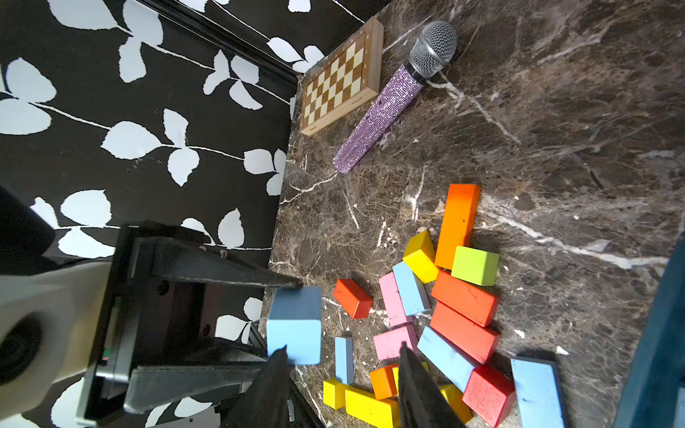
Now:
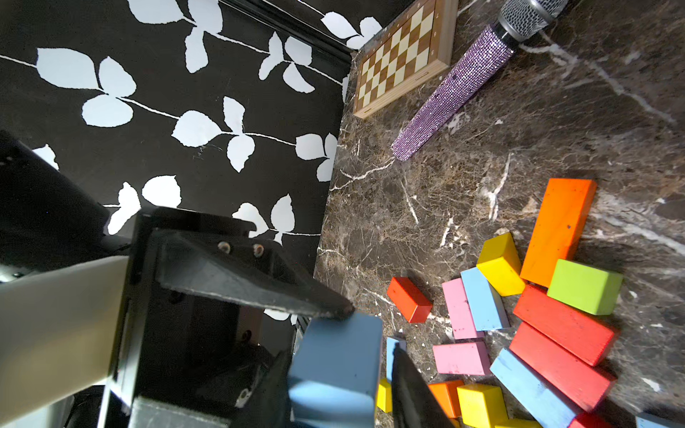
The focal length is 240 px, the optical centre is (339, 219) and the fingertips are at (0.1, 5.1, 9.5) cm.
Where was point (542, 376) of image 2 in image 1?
[452, 343]
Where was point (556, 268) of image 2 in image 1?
[455, 253]
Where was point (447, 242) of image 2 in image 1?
[382, 243]
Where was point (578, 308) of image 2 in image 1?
[471, 282]
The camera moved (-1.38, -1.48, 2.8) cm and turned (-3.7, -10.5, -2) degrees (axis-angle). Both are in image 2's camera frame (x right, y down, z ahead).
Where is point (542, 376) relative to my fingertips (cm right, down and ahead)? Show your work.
Match in image 1: (452, 343)
Lens distortion: small
With the camera's turn undone = (452, 343) rotated by (3.7, 10.5, 2) degrees = (502, 341)
Shift in x = 502 - 542 = -40 px
Pixels from centre = 502 - 339 = 163 px
Depth = (focal length * move right - pixels from centre * move ahead) / shift = (240 * (-1.38) - 163 * 2.8) / (-40) = (-331.2 - 456.4) / (-40) = -787.6 / (-40) = 19.7 cm
Right of the camera ≈ 16.7 cm
Down from the camera ≈ 12.0 cm
Offset = (right, down, depth) - fingertips = (16.7, 12.0, 19.7) - (0.1, 5.1, 9.5) = (16.6, 6.9, 10.2) cm
Between the fingers? no
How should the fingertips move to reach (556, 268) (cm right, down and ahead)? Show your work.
Match in image 1: (455, 253)
Lens distortion: small
With the camera's turn undone = (455, 253) rotated by (3.7, 10.5, 2) degrees = (513, 246)
Shift in x = 513 - 556 = -43 px
Pixels from centre = 513 - 339 = 174 px
Depth = (focal length * move right - pixels from centre * move ahead) / shift = (240 * (-1.38) - 174 * 2.8) / (-43) = (-331.2 - 487.2) / (-43) = -818.4 / (-43) = 19.0 cm
Right of the camera ≈ 17.2 cm
Down from the camera ≈ 3.6 cm
Offset = (right, down, depth) - fingertips = (17.2, 3.6, 19.0) - (0.1, 5.1, 9.5) = (17.1, -1.5, 9.5) cm
Between the fingers? no
